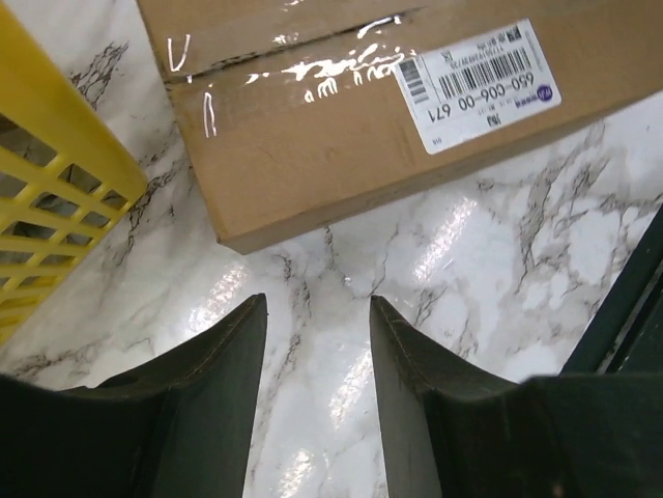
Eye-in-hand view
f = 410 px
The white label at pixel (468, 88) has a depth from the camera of 7.5 in.
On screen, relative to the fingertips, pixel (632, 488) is lower.
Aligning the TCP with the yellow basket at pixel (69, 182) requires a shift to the left.
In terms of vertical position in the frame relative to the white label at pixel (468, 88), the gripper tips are further down.
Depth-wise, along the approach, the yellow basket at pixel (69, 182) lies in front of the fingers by 2.0 in.
